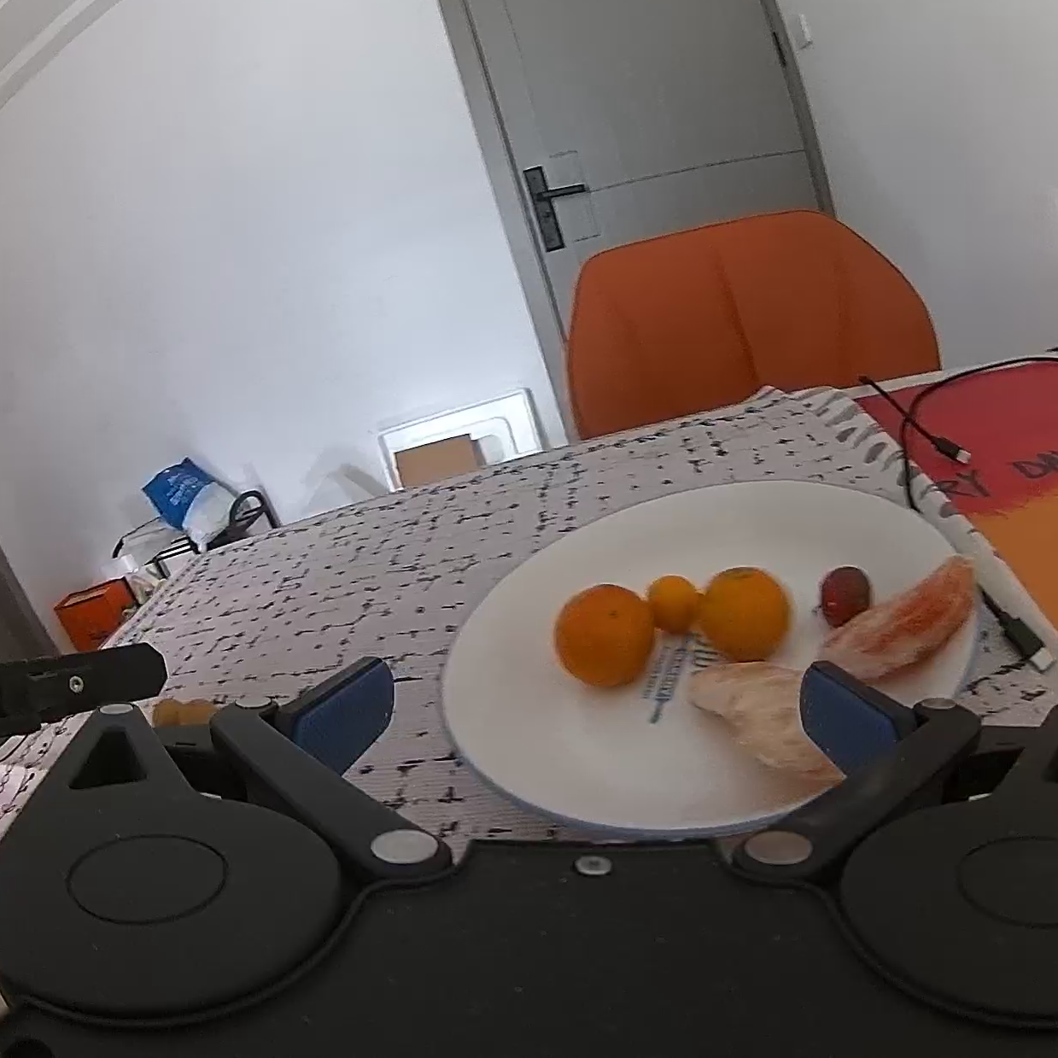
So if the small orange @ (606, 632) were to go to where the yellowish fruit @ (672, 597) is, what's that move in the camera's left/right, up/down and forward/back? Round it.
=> Right: 1 inch, up: 0 inches, forward: 1 inch
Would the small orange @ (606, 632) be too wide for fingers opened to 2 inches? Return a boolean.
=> False
